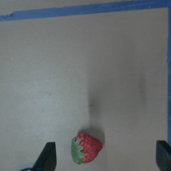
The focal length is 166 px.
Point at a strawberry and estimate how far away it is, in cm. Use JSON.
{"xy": [86, 147], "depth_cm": 17.9}
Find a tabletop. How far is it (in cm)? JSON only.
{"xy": [85, 71], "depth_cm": 19.0}
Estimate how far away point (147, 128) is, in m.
0.196
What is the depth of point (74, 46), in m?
0.187
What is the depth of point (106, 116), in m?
0.197
